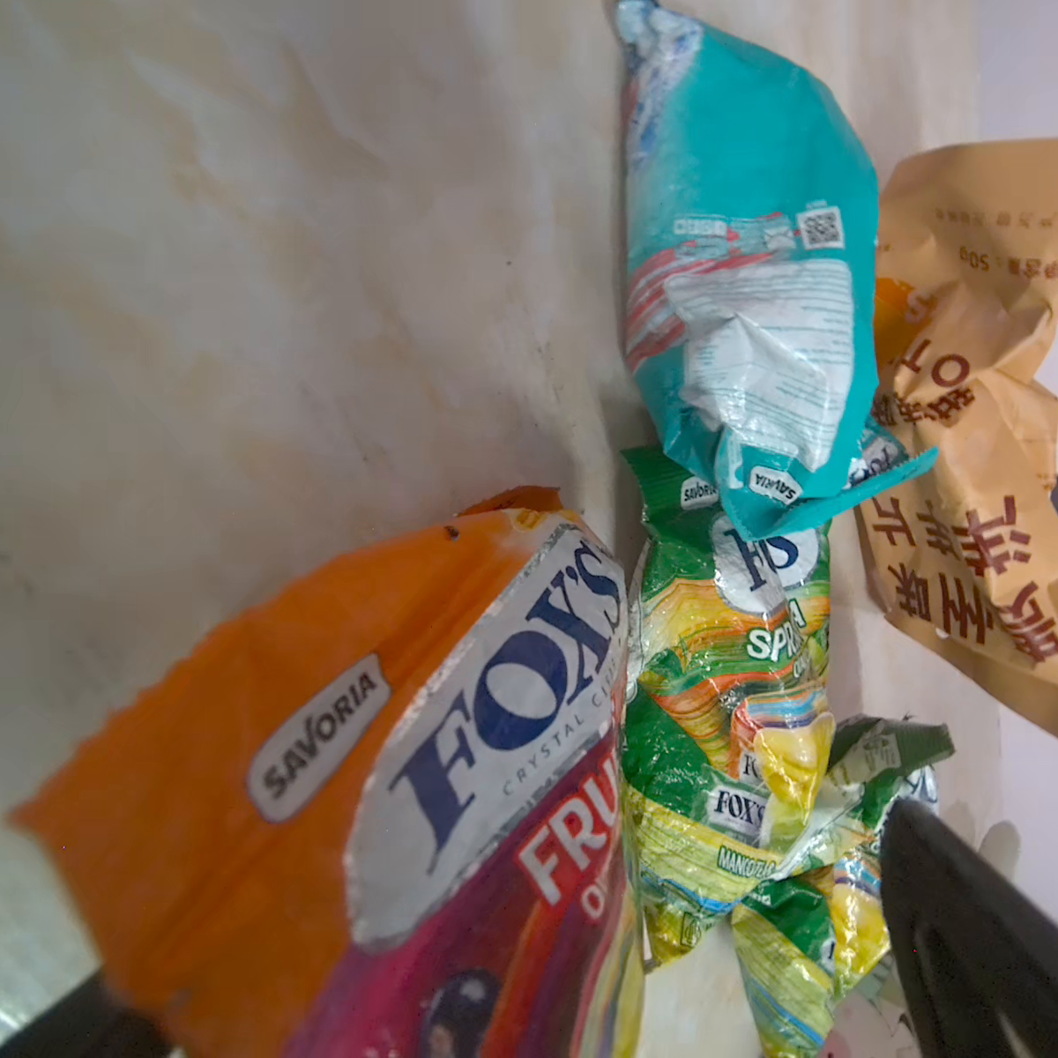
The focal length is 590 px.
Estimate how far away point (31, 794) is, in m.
0.10
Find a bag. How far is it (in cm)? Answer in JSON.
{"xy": [331, 839], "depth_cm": 6.8}
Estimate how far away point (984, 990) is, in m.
0.07
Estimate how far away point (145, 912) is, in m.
0.06
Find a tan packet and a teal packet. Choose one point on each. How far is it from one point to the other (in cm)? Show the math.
Tan packet: at (1002, 218), depth ≈ 21.0 cm
Teal packet: at (755, 211), depth ≈ 17.0 cm
Gap in the image plane ≈ 10.0 cm
Depth gap = 21.0 − 17.0 = 4.0 cm
Straight-line distance = √(gap in the image plane² + depth gap²) = √(10.0² + 4.0²) = 10.8 cm
